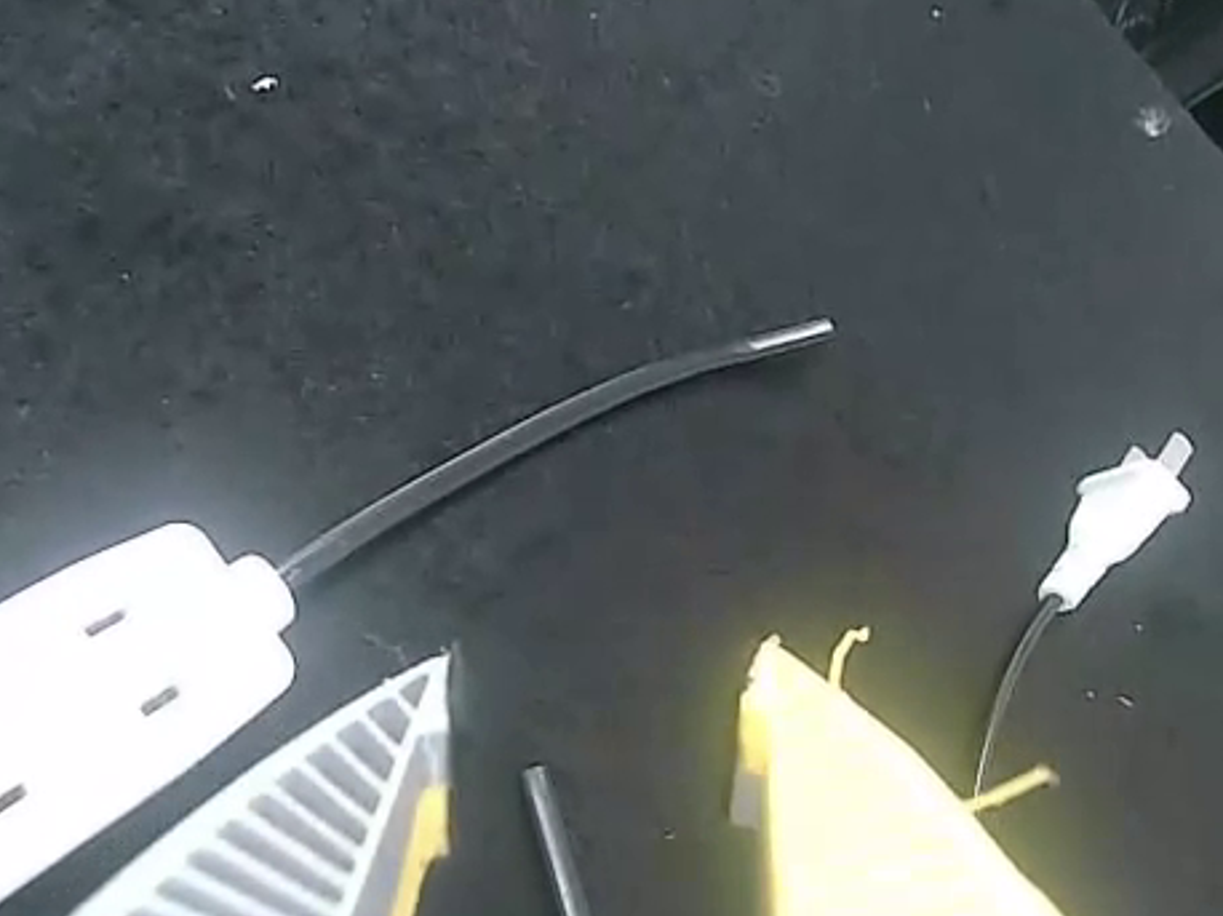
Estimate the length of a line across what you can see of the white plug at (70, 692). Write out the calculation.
Actual span ≈ 2.8 cm
Opposite edges: (5, 600), (144, 797)
Span in the image = sqrt((144 - 5)^2 + (797 - 600)^2) = 241 px
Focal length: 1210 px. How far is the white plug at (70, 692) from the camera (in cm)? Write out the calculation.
Depth = focal length * actual span / span in the image = 1210 * 2.8 / 241 = 14.1 cm
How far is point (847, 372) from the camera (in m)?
0.253
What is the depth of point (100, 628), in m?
0.146
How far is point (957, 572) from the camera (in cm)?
25.9
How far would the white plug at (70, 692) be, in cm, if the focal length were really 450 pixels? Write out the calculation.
Depth = focal length * actual span / span in the image = 450 * 2.8 / 241 = 5.2 cm
